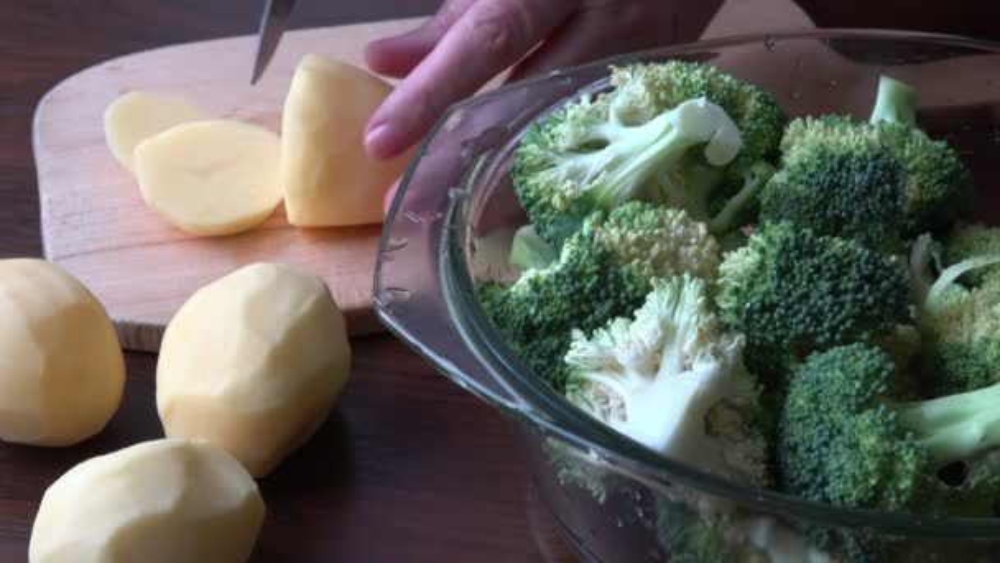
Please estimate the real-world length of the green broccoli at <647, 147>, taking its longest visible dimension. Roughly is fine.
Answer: 8cm
